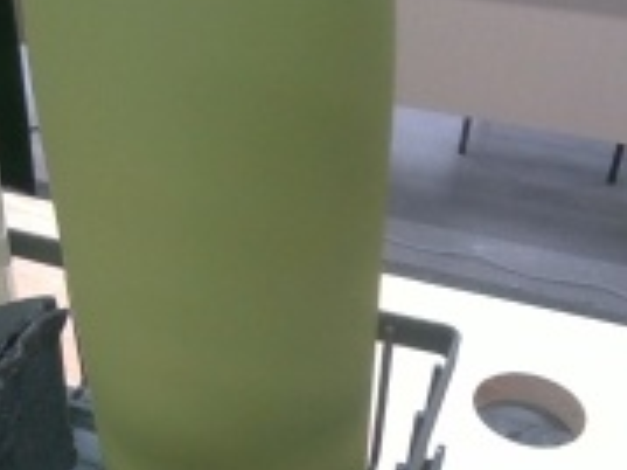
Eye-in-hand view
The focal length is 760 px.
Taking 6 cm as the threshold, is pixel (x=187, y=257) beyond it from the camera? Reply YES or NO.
YES
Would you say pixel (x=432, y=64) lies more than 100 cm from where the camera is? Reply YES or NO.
YES
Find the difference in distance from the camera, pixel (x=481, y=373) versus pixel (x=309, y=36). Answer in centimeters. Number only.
23.9
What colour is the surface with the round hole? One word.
White
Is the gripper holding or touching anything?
It seems to be holding a smooth green object, though the contact itself is hidden.
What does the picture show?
A large, smooth green object fills much of a close-up view, with dark gripper parts beside it, a white surface with a round hole, and a grey floor behind.
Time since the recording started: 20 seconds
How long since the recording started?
20 seconds
